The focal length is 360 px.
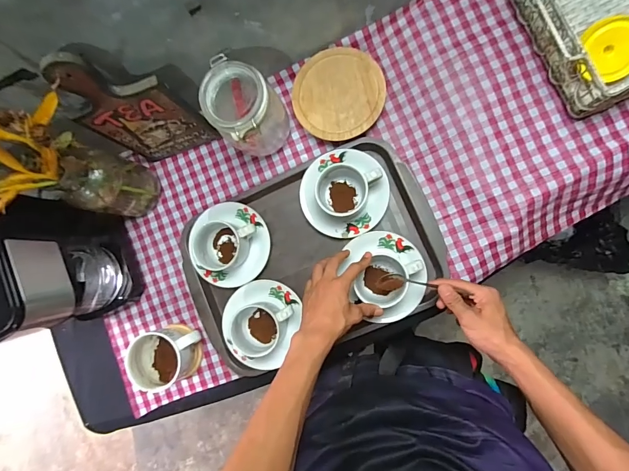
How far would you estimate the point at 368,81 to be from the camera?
58.5 centimetres

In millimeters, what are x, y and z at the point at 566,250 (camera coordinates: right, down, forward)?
(713, 43, 1016)

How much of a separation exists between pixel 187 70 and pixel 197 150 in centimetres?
16.6

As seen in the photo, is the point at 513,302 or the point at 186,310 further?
the point at 513,302

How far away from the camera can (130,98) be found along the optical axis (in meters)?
0.490

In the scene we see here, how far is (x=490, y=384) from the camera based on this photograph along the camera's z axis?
469mm

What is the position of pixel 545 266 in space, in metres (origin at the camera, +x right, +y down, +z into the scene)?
(0.742, 0.101, 1.155)

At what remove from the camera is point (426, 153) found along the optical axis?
0.592 metres

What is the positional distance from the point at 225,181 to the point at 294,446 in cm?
45.3

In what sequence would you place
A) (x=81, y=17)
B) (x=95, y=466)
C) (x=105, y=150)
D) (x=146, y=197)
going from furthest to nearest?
(x=95, y=466) > (x=146, y=197) > (x=105, y=150) > (x=81, y=17)

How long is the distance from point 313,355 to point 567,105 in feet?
1.668

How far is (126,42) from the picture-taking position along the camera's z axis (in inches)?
17.69

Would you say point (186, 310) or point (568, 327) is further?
point (568, 327)

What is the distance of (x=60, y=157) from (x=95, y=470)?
1392mm

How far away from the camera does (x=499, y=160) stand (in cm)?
55.0

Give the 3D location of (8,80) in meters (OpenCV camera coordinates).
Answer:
(-0.377, -0.191, 0.442)

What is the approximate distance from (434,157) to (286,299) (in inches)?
13.37

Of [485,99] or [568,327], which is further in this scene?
[568,327]

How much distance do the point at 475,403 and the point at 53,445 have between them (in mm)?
1589

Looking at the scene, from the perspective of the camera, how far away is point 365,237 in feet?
1.954

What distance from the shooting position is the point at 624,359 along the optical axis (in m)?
1.121

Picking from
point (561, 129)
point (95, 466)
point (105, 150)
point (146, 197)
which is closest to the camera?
point (561, 129)

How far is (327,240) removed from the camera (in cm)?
60.8
